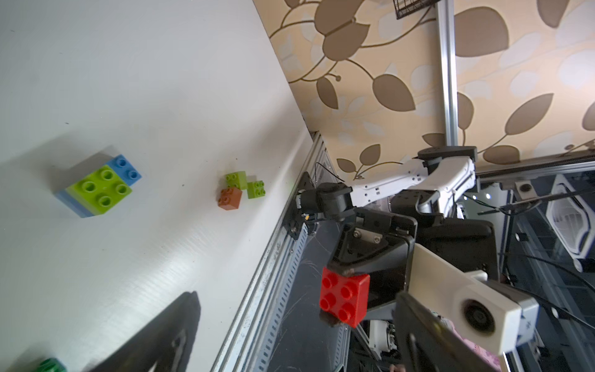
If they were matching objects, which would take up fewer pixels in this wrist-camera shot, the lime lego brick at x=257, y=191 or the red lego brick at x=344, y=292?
The lime lego brick
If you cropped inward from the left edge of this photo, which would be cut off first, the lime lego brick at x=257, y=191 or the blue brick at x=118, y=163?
The blue brick
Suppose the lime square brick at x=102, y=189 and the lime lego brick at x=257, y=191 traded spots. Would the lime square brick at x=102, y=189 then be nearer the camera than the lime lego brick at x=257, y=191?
No
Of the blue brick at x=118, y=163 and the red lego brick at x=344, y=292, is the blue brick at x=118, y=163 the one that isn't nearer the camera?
Yes
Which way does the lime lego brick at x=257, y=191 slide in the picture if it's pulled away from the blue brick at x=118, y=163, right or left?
Right
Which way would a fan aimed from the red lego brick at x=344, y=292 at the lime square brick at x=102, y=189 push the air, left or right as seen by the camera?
Left
